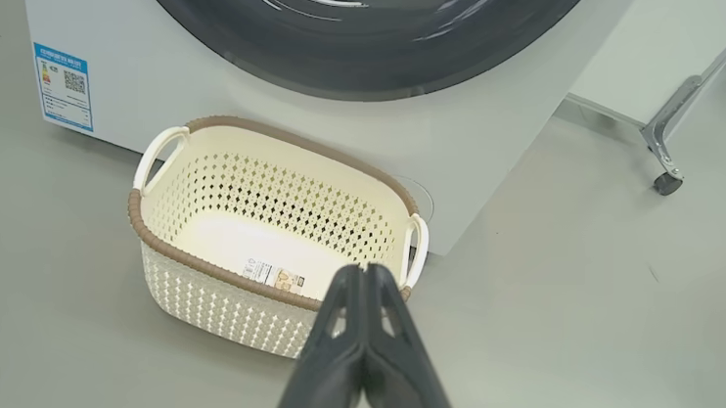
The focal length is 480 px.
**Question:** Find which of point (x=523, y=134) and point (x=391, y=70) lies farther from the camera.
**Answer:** Point (x=523, y=134)

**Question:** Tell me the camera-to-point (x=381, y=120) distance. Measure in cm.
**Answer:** Roughly 55.9 cm

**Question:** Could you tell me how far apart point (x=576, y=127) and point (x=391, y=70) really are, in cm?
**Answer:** Roughly 96.4 cm

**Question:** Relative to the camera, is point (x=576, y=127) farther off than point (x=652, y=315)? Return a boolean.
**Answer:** True

